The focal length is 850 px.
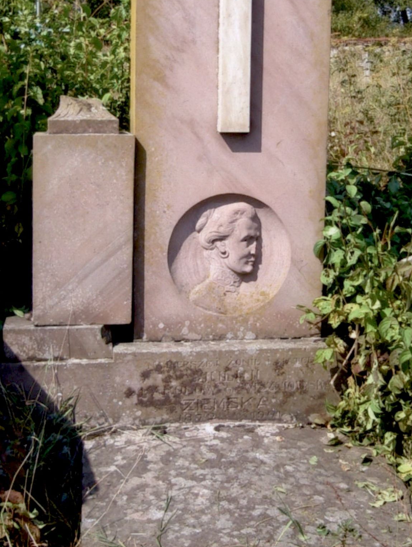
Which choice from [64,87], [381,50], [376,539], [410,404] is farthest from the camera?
[381,50]

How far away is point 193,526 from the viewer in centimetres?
249

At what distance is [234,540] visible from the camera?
2.43 metres

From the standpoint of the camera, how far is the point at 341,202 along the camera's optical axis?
3411 millimetres

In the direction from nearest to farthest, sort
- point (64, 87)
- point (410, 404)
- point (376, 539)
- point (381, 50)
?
point (376, 539) → point (410, 404) → point (64, 87) → point (381, 50)

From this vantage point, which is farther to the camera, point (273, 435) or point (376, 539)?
point (273, 435)

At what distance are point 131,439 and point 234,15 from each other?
160 cm

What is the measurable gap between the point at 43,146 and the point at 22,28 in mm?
1752

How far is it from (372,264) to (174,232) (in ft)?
2.52

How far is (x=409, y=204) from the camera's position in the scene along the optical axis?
3785 millimetres

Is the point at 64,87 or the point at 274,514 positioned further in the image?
the point at 64,87

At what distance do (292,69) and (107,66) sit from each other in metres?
1.66

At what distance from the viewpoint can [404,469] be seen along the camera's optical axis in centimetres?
281

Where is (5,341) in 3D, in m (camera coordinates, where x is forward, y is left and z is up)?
(3.19, 0.74, -0.25)

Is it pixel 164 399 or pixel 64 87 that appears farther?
pixel 64 87

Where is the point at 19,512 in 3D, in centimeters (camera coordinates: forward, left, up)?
(245, 52, -67)

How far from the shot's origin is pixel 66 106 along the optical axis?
324 centimetres

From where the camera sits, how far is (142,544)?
2414 mm

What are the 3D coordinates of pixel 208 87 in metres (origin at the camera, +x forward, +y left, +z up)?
(3.21, -0.01, 0.71)

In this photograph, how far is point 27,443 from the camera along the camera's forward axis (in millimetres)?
2965

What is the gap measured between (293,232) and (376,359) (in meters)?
0.65

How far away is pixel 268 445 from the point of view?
3.06 meters

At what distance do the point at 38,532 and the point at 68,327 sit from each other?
95 centimetres
